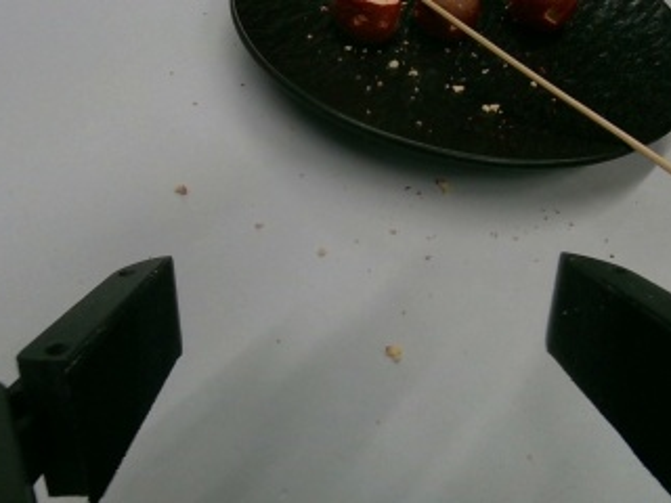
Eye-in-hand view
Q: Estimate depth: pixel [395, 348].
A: 0.138 m from the camera.
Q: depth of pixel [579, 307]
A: Looks like 0.088 m.
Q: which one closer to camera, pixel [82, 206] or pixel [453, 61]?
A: Pixel [82, 206], by the look of it.
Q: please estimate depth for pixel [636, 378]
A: The depth is 0.075 m.
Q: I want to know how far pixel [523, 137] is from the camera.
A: Somewhere near 0.171 m.
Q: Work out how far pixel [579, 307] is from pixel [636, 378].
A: That's roughly 0.016 m.
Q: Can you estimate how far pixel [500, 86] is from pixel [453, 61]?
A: 0.024 m or so.
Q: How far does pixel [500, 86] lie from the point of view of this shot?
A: Around 0.199 m.
